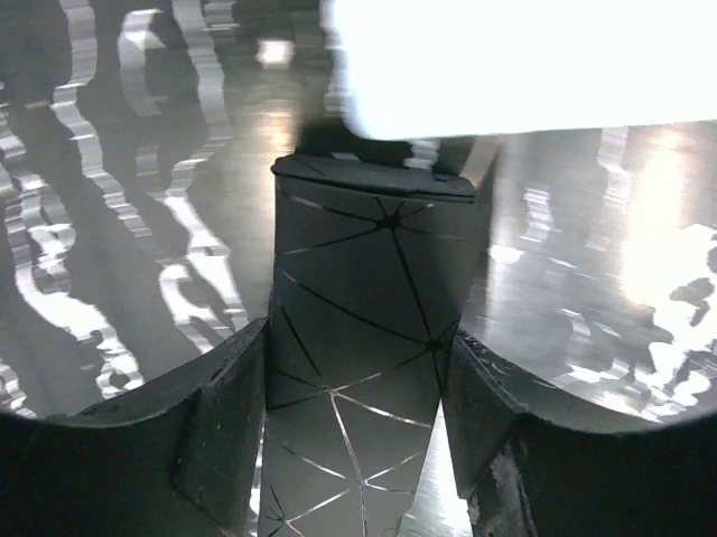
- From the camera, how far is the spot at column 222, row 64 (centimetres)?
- About 12.3 centimetres.
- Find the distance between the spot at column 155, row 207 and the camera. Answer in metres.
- About 0.143 metres.
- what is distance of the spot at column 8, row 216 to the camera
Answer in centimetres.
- Looks like 14.8 centimetres.
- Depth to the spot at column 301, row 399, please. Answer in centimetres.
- Roughly 12.9 centimetres from the viewpoint.
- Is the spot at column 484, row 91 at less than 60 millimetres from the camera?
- Nope.
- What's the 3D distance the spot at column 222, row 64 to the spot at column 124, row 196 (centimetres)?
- 5.4 centimetres or so.
